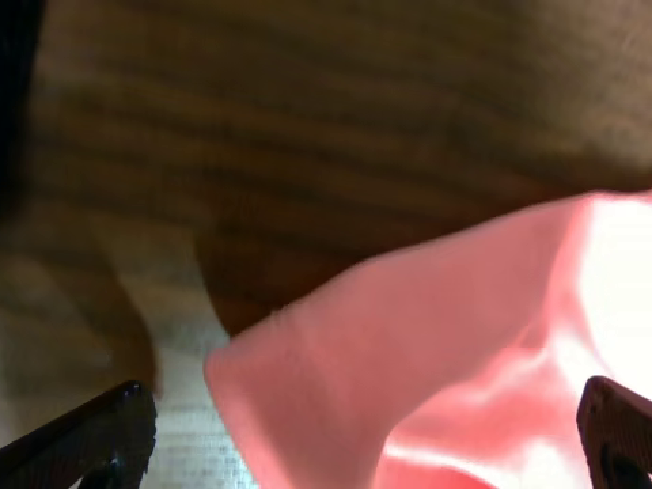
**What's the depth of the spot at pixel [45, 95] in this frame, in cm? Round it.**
roughly 9 centimetres

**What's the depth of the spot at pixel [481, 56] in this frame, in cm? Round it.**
roughly 10 centimetres

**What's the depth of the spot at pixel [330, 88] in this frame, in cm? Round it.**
roughly 10 centimetres

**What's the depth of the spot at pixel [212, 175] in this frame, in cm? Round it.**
roughly 10 centimetres

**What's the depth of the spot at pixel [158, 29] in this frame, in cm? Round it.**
roughly 9 centimetres

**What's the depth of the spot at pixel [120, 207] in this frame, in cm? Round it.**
roughly 10 centimetres

